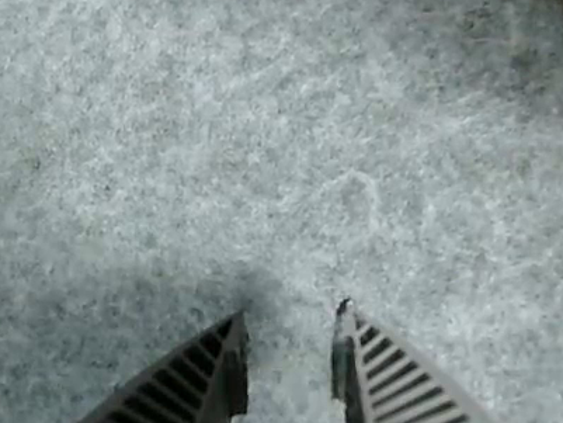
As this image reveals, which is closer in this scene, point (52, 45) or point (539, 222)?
point (539, 222)

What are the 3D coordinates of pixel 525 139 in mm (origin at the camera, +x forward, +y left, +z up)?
(150, -57, 17)

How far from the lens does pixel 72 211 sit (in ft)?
0.533

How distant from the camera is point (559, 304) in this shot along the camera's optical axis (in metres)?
0.142

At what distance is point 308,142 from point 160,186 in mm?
39

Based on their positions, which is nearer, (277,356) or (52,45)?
(277,356)

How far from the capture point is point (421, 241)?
14.9 centimetres

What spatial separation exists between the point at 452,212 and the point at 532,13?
53 millimetres

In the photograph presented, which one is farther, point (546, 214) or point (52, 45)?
point (52, 45)

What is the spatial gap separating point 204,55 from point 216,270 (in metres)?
0.056

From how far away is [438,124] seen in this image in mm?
153

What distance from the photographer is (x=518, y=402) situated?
0.139m

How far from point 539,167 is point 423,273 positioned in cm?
3.6

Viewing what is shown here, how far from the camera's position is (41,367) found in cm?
15.6

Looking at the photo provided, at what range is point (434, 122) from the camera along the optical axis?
0.154m

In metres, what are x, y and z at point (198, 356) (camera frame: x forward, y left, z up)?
(0.117, 0.015, -0.027)

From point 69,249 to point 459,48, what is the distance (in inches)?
4.29

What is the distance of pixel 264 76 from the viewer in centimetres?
16.2

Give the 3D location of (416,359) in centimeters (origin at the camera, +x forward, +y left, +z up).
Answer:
(10.8, -2.3, -2.5)

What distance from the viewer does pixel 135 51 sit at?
0.551ft
